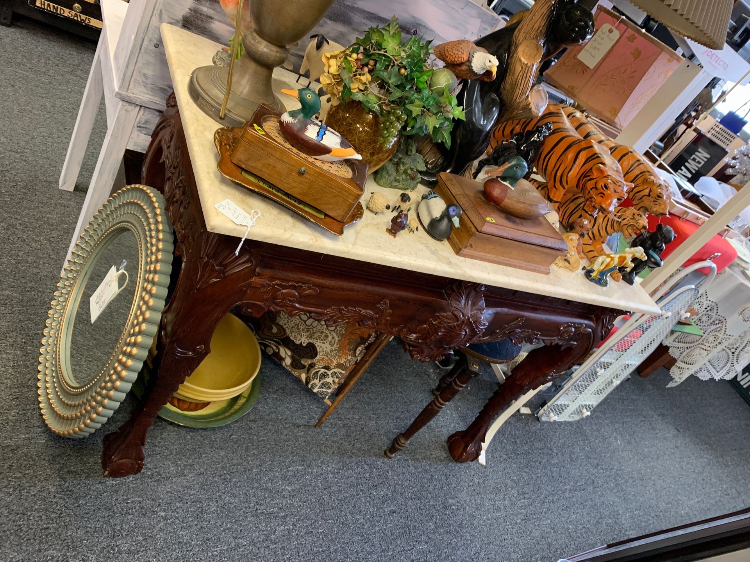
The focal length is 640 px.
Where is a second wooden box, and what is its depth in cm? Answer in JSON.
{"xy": [498, 230], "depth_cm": 142.4}
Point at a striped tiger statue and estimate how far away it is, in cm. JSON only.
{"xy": [571, 162], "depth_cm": 161.7}
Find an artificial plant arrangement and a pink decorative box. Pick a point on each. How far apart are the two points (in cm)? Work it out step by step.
Artificial plant arrangement: pixel (393, 84), depth: about 131.4 cm
Pink decorative box: pixel (616, 72), depth: about 232.9 cm
Gap across the image: about 91.5 cm
Depth gap = 232.9 - 131.4 = 101.5 cm
Total distance = sqrt(gap across the image^2 + depth gap^2) = sqrt(91.5^2 + 101.5^2) = 136.7 cm
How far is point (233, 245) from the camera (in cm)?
125.3
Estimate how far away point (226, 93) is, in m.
1.343
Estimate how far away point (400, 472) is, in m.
2.041
